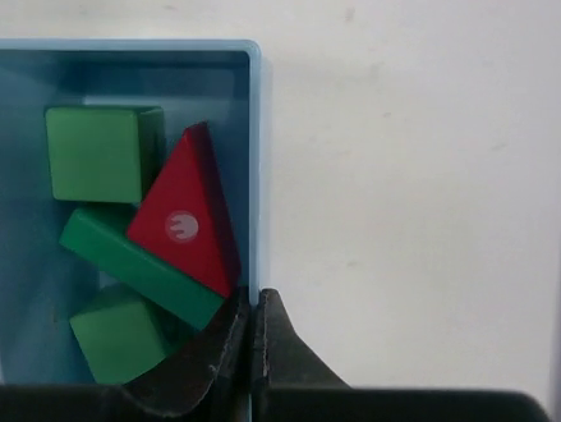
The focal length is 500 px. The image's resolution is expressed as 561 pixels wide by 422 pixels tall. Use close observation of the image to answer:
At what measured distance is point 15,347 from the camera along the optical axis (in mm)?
141

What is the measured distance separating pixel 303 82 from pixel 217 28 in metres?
0.059

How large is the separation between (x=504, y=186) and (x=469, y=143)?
2.38 inches

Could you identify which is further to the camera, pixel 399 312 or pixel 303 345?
pixel 399 312

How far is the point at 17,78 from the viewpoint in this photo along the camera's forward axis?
0.439ft

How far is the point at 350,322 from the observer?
1.068 ft

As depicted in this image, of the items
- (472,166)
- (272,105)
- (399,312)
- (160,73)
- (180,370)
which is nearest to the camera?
(180,370)

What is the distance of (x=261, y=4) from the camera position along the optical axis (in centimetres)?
27.1

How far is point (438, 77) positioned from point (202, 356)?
32.0cm

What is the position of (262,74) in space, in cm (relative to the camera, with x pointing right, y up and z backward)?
(-1.0, 7.3, -27.4)

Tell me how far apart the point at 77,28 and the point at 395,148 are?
0.207m

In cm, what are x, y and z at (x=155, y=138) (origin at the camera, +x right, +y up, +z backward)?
(-3.9, 2.2, -15.7)

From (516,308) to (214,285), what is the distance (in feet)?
1.255

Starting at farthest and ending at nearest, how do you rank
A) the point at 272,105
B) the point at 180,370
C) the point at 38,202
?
the point at 272,105 → the point at 38,202 → the point at 180,370

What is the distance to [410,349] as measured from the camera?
0.362m

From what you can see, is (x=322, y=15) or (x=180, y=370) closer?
(x=180, y=370)

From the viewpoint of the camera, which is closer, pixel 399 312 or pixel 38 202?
pixel 38 202

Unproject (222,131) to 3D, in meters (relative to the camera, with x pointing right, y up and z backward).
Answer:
(-0.020, 0.027, -0.171)

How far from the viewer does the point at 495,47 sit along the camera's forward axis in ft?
1.302

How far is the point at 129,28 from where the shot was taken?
231 mm

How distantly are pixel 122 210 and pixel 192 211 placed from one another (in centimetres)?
2.9

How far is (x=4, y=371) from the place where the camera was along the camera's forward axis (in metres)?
0.140

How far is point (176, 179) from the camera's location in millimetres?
144
